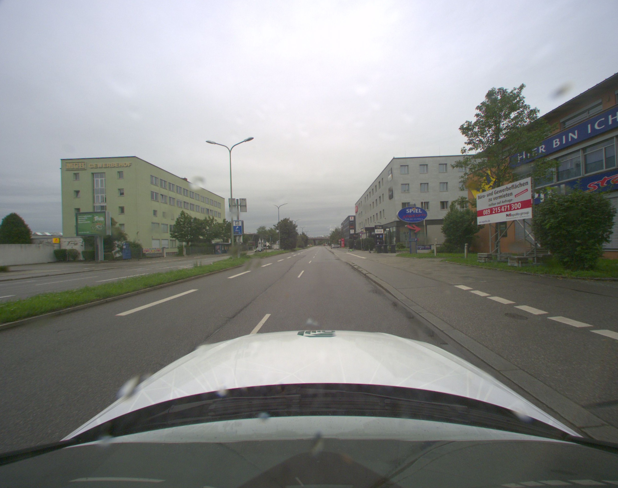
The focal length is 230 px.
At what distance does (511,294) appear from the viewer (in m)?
5.75

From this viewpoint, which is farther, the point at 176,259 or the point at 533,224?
the point at 176,259

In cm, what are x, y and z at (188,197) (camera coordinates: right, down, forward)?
(-3301, -1169, 6135)

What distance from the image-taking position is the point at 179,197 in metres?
57.2

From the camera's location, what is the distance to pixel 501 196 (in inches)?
393

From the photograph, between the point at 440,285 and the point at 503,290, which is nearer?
the point at 503,290

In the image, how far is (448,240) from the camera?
23.0 meters

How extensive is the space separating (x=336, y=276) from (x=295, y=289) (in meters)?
3.64

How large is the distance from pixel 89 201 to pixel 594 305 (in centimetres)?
6264

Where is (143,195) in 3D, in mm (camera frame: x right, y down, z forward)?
(-33506, -9049, 45512)

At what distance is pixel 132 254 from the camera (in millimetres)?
30659

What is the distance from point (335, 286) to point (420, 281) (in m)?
2.96

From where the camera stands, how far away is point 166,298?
22.4 feet

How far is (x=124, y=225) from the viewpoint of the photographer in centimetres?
4353

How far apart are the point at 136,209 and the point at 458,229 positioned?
171 feet

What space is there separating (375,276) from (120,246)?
34280 mm

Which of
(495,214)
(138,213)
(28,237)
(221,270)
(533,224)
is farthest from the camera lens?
(138,213)

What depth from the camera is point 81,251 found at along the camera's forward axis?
3010 cm

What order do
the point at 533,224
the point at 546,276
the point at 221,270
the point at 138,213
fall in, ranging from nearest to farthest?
the point at 546,276 → the point at 533,224 → the point at 221,270 → the point at 138,213

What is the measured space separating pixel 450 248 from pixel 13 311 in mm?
26247

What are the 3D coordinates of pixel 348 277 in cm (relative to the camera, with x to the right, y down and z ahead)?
(161, 158, 1053)

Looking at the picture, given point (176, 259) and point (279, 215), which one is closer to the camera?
point (176, 259)

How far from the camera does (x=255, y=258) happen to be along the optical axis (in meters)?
25.9
